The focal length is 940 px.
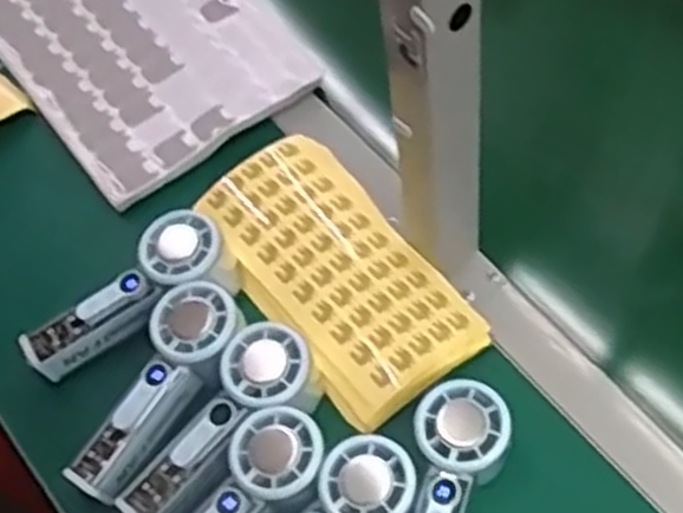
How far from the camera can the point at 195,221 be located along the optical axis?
0.67 meters

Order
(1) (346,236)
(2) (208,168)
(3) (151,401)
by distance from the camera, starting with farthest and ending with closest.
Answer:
(2) (208,168) > (1) (346,236) > (3) (151,401)

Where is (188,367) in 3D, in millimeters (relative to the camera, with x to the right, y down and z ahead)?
(-101, 74, 631)

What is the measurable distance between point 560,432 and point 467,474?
7.6 cm

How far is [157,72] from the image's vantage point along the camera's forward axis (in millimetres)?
808

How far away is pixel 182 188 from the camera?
2.496ft

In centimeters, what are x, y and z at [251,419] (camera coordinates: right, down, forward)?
(-5.6, 10.1, 58.8)

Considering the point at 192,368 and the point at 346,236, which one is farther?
the point at 346,236

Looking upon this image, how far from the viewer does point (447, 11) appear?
0.47m

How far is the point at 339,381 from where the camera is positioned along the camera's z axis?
2.100 ft

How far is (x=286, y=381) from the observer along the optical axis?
59.8 centimetres

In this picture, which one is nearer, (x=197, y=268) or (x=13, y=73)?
(x=197, y=268)

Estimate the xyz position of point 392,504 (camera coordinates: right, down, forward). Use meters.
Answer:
(0.030, 0.146, 0.549)

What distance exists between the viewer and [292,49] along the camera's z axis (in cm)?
82.4

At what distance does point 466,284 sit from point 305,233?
122 mm

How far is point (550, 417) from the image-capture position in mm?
603

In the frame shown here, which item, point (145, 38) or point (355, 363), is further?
point (145, 38)

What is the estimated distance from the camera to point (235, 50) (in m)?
0.81

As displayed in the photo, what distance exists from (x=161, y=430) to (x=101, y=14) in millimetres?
404

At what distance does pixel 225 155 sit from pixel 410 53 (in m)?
0.30

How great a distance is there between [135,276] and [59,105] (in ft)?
0.72

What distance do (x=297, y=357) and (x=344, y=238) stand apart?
120 millimetres

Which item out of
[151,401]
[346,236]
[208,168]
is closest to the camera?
[151,401]
